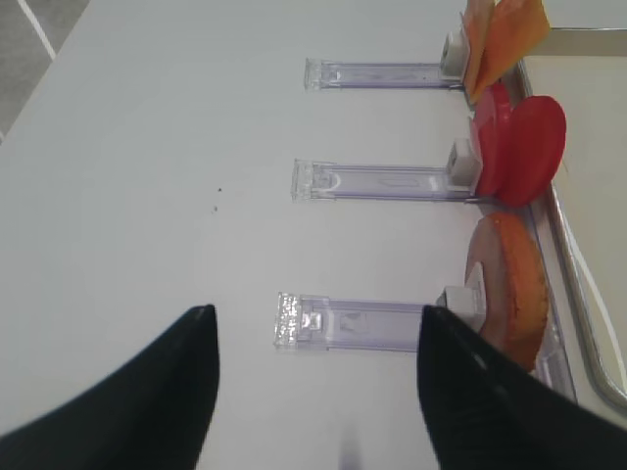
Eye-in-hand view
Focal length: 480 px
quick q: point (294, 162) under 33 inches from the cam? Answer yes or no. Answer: yes
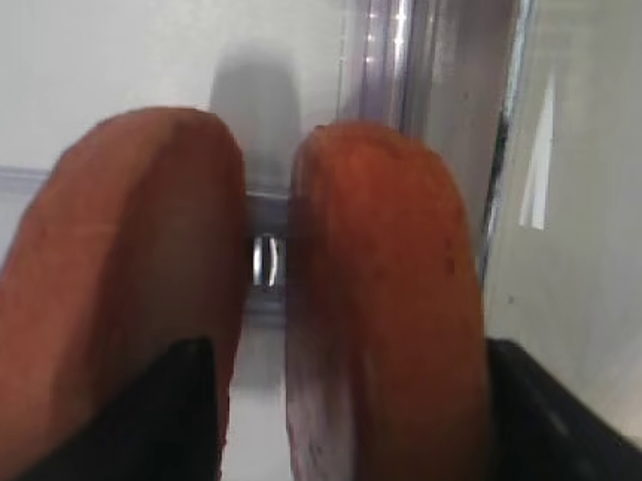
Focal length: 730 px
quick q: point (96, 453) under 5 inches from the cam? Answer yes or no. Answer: yes
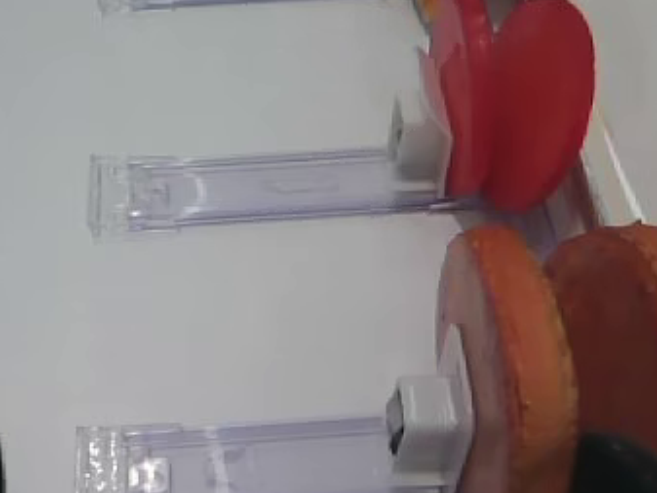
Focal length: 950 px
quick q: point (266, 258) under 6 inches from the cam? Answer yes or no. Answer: no
